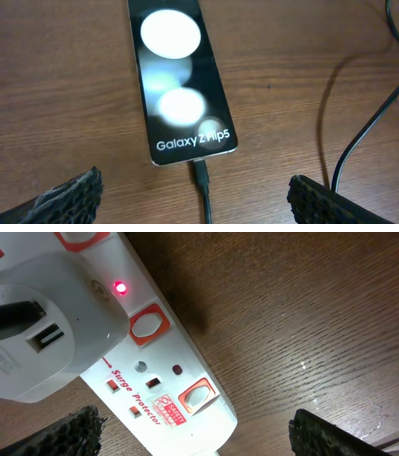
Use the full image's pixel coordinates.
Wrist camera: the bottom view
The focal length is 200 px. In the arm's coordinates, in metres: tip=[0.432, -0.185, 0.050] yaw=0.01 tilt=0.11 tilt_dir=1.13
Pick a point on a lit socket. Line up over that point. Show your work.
Lit socket: at (168, 387)
Going straight down, the gripper lands at: (195, 382)
Offset right in the image ~ -0.017 m
Offset up in the image ~ -0.002 m
Image right, in the arm's axes = (cos(yaw), sin(yaw)) = (cos(0.01), sin(0.01)) = (1.000, 0.010)
Image up, in the arm's axes = (-sin(yaw), cos(yaw)) = (-0.010, 1.000)
Move = offset right * image right + offset up * image up = -0.017 * (1.000, 0.010) + (-0.002) * (-0.010, 1.000) = (-0.017, -0.002) m
New position = tip + move = (0.432, -0.185) + (-0.017, -0.002) = (0.415, -0.187) m
Distance to move = sqrt((-0.017)**2 + (-0.002)**2) = 0.017 m
Lined up before moving (within 0.02 m)? 0.017 < 0.02, so yes
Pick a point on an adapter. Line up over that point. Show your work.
Adapter: at (43, 338)
Going straight down, the gripper lands at: (195, 382)
Offset right in the image ~ -0.059 m
Offset up in the image ~ 0.041 m
Image right, in the arm's axes = (cos(yaw), sin(yaw)) = (cos(0.01), sin(0.01)) = (1.000, 0.010)
Image up, in the arm's axes = (-sin(yaw), cos(yaw)) = (-0.010, 1.000)
Move = offset right * image right + offset up * image up = -0.059 * (1.000, 0.010) + 0.041 * (-0.010, 1.000) = (-0.059, 0.040) m
New position = tip + move = (0.432, -0.185) + (-0.059, 0.040) = (0.373, -0.145) m
Distance to move = sqrt((-0.059)**2 + 0.040**2) = 0.071 m
Lined up before moving (within 0.02 m)? 0.071 >= 0.02, so no
